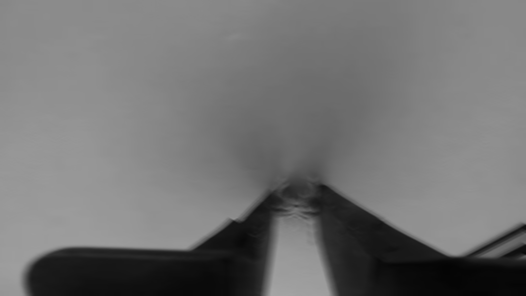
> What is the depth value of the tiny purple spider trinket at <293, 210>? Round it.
Approx. 4 in.
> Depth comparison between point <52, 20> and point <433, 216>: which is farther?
Point <433, 216>.
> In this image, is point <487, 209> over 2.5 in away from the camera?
Yes.
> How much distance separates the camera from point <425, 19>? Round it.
Approx. 3 in.
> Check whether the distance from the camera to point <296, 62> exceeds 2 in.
Yes.
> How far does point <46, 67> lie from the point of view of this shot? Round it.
Approx. 4 in.
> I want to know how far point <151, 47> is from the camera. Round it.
Approx. 3 in.
